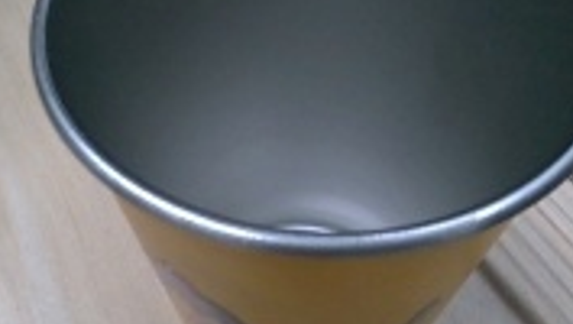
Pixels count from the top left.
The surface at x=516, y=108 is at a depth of 12.8 cm.
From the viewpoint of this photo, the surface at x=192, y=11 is 14.4 cm away.
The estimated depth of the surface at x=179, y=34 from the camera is 14.5 cm.
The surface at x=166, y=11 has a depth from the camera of 13.9 cm.
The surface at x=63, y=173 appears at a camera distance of 22.3 cm.
